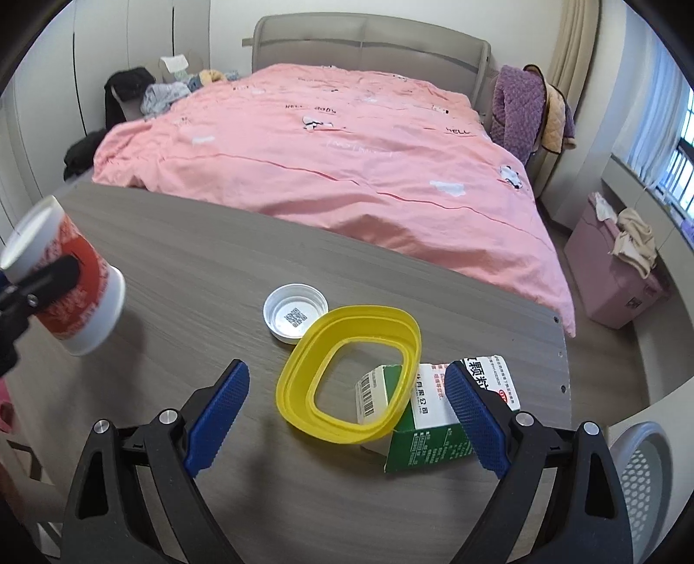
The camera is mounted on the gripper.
Seen from the camera, the surface at (283,472) lies at a depth of 113 millimeters.
Between the surface at (225,191) and the surface at (416,483), the more distant from the lens is the surface at (225,191).
In this image, the depth of the surface at (207,177) is roughly 425 millimeters.
The photo places the surface at (283,74) at a depth of 1357 millimeters.
The distance of the surface at (283,472) from the surface at (243,453) is about 24 millimeters.
The distance between the lens and the surface at (389,410) is 102 millimeters.
The camera is separated from the surface at (243,453) by 116 millimeters.
